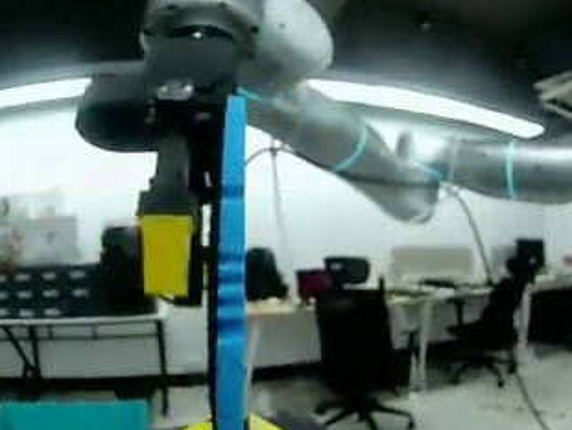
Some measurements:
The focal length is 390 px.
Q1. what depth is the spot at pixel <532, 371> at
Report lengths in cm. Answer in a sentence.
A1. From the viewpoint of this photo, the spot at pixel <532, 371> is 284.5 centimeters away.

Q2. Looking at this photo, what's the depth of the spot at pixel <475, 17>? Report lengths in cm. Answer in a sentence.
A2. The range from the camera to the spot at pixel <475, 17> is 302.7 centimeters.

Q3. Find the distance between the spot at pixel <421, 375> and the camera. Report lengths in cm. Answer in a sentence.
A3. From the viewpoint of this photo, the spot at pixel <421, 375> is 279.3 centimeters away.

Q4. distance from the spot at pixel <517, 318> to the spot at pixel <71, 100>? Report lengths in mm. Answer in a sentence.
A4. A string stretched from the spot at pixel <517, 318> to the spot at pixel <71, 100> would measure 4830 millimeters.

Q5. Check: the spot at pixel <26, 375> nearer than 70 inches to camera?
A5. No.

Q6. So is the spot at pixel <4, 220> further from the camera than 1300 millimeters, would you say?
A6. Yes.

